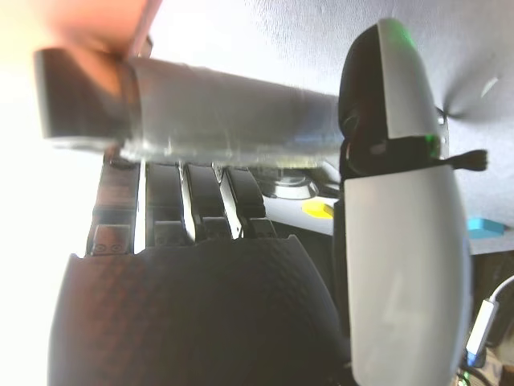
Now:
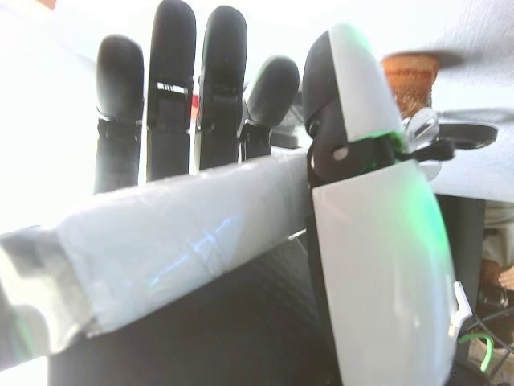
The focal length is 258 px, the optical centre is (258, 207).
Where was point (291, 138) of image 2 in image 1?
[270, 189]
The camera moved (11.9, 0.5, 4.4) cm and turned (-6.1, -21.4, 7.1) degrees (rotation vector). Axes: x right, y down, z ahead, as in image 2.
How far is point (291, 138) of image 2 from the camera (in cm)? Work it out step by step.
In image 1: (270, 189)
Lens distortion: small
Without the rotation = (270, 189) rotated by (6.1, 21.4, -7.1) degrees = (369, 150)
Disparity in x = 369 - 291 = 78 px
Pixels from centre = 369 - 258 = 111 px
Depth = (focal length * move right - pixels from centre * move ahead) / disparity = (258 * 11.9 - 111 * 4.4) / 78 = (3070.2 - 488.4) / 78 = 2581.8 / 78 = 33.1 cm
